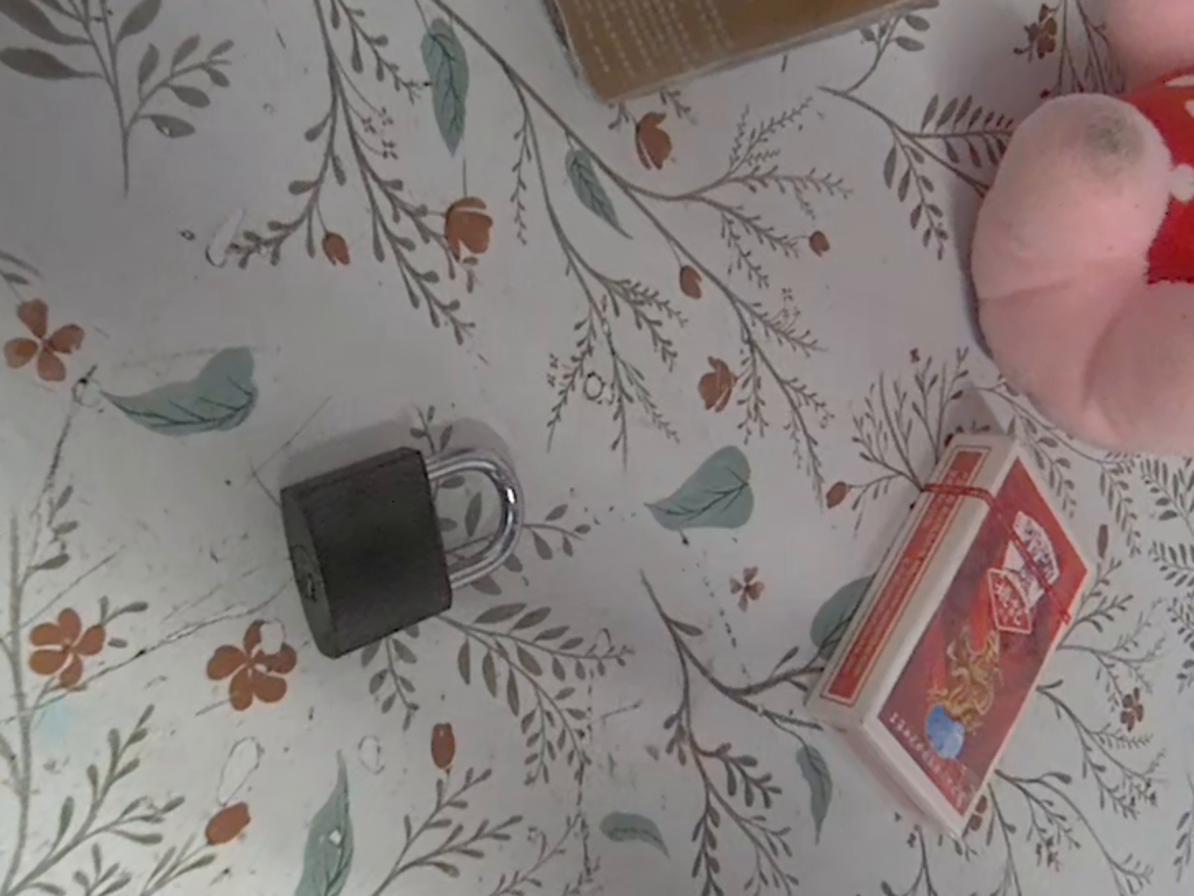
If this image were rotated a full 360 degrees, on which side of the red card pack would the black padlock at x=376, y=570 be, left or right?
left
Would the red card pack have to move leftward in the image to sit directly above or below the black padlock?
yes
